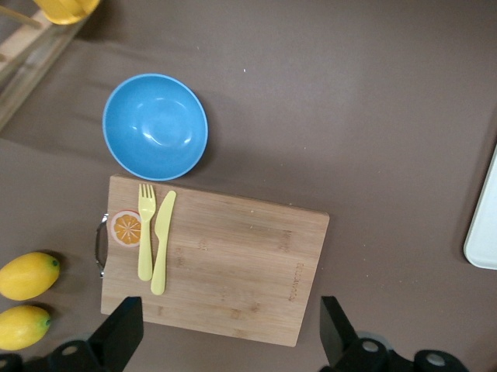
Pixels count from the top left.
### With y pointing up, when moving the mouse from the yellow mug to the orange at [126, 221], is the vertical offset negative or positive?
Negative.

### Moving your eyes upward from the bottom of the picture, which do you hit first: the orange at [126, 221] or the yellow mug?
The orange.

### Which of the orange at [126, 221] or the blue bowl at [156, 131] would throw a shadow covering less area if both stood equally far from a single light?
The orange.

